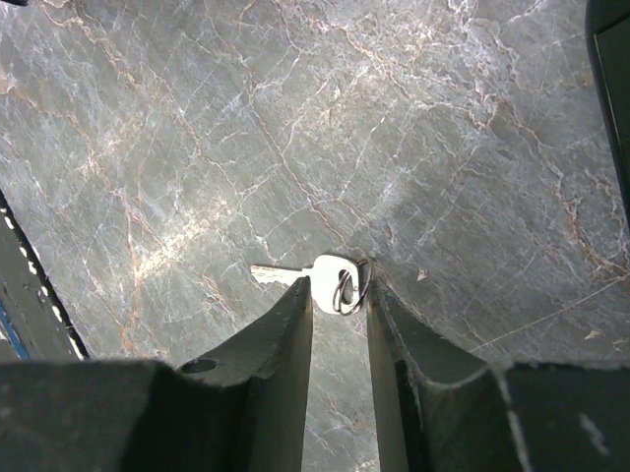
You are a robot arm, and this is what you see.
[INFO] camera range to the surface at (37,337): 29.7 centimetres
[INFO] the surface at (325,179) observed depth: 16.5 centimetres
[INFO] measured depth of the surface at (271,240): 18.3 centimetres
[INFO] foreground pick, the surface at (4,167) vs the surface at (526,273): the surface at (526,273)
[INFO] the surface at (299,91) depth beyond the surface at (582,111): 4.5 centimetres
[INFO] d(the surface at (271,240), the surface at (37,337)): 21.3 centimetres
